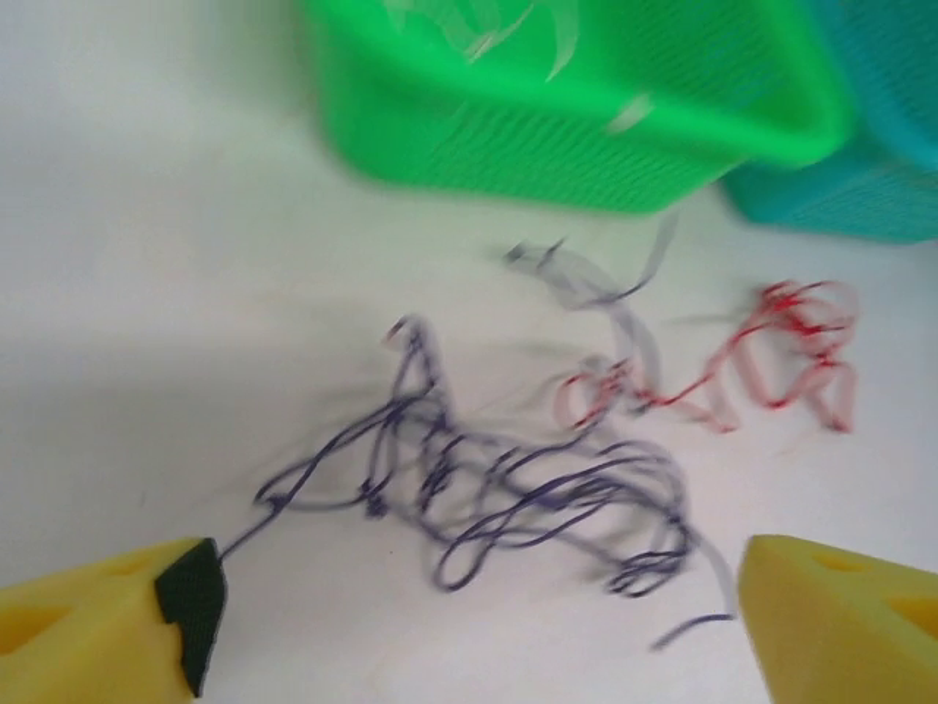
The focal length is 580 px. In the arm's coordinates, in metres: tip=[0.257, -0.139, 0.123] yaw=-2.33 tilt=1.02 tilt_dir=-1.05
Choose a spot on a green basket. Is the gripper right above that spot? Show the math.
Green basket: at (591, 103)
Spot straight below the gripper: (333, 617)
Offset right in the picture: about 0.047 m
Offset up in the picture: about 0.147 m
Picture right, in the arm's axes = (cos(yaw), sin(yaw)) = (cos(-2.33), sin(-2.33)) = (-0.688, -0.725)
Picture up, in the arm's axes = (-sin(yaw), cos(yaw)) = (0.725, -0.688)
Move = offset right * picture right + offset up * picture up = 0.047 * (-0.688, -0.725) + 0.147 * (0.725, -0.688) = (0.074, -0.135) m
New position = tip + move = (0.257, -0.139) + (0.074, -0.135) = (0.331, -0.274) m
Length of the move = sqrt(0.074^2 + (-0.135)^2) = 0.154 m
Lined up (within 0.02 m)? 0.154 >= 0.02, so no
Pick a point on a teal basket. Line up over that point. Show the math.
Teal basket: at (874, 191)
Spot straight below the gripper: (333, 617)
Offset right in the picture: about 0.264 m
Offset up in the picture: about 0.216 m
Picture right, in the arm's axes = (cos(yaw), sin(yaw)) = (cos(-2.33), sin(-2.33)) = (-0.688, -0.725)
Picture up, in the arm's axes = (-sin(yaw), cos(yaw)) = (0.725, -0.688)
Move = offset right * picture right + offset up * picture up = 0.264 * (-0.688, -0.725) + 0.216 * (0.725, -0.688) = (-0.025, -0.340) m
New position = tip + move = (0.257, -0.139) + (-0.025, -0.340) = (0.232, -0.479) m
Length of the move = sqrt((-0.025)^2 + (-0.340)^2) = 0.341 m
Already lined up (within 0.02 m)? 0.341 >= 0.02, so no
